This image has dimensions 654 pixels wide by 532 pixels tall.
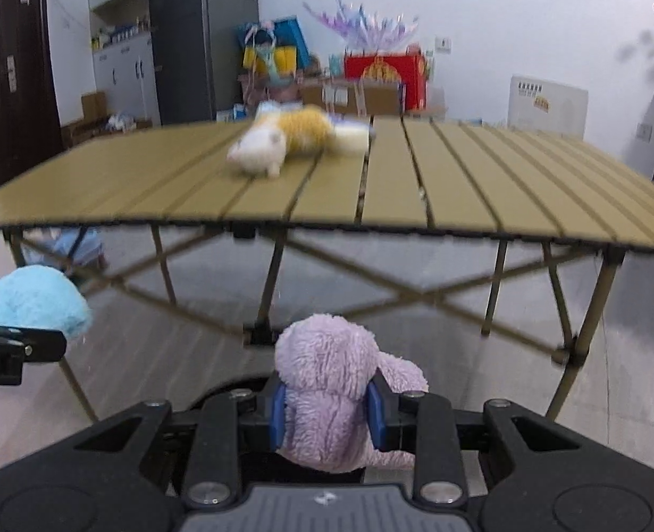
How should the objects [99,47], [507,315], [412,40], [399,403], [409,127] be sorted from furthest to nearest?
[99,47]
[412,40]
[507,315]
[409,127]
[399,403]

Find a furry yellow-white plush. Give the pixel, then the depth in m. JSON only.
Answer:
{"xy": [284, 139], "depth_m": 0.436}

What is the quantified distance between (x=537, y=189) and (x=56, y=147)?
3.716 metres

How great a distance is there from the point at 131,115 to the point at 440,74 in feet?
8.131

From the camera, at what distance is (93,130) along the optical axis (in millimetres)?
2797

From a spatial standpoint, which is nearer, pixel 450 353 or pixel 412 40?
pixel 450 353

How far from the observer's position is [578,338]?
1.347 feet

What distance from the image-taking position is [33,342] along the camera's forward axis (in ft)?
0.506

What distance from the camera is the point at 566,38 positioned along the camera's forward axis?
5.028 feet

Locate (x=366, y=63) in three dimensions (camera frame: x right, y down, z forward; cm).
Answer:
(19.1, -98.6, 173.6)

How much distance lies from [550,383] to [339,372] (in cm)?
85.2

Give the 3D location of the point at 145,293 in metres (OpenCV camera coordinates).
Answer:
(-0.232, 0.034, 0.467)

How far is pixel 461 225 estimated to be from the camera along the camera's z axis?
307 millimetres

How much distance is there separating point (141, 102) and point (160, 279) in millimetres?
2310

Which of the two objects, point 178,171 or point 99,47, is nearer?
point 178,171

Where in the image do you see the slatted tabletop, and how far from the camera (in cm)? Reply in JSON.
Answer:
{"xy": [459, 186], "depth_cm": 38.8}

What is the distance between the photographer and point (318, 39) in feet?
7.022

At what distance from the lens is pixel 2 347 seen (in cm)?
12.7

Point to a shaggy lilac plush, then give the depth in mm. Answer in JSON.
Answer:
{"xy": [326, 388], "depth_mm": 117}

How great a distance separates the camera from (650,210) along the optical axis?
0.355 m
